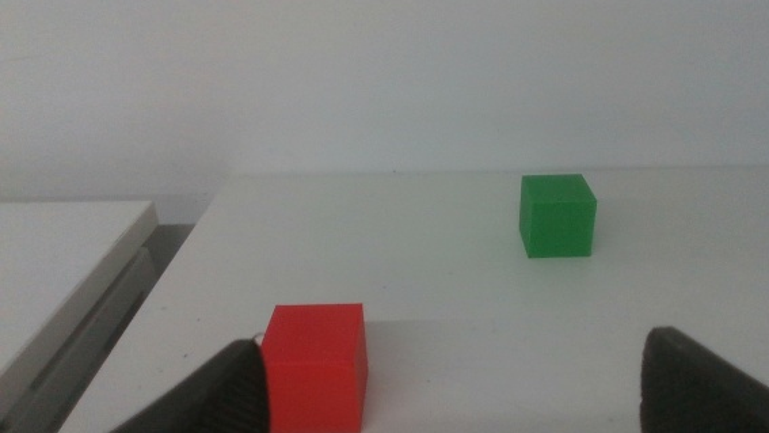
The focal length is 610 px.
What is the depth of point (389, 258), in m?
0.511
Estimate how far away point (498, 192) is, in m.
0.619
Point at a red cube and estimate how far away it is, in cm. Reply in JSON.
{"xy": [315, 365], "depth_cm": 32.0}
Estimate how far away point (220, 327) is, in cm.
43.3
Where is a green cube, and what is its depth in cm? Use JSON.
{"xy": [556, 215], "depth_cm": 48.8}
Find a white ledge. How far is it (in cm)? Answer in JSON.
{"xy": [68, 276], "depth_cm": 48.3}
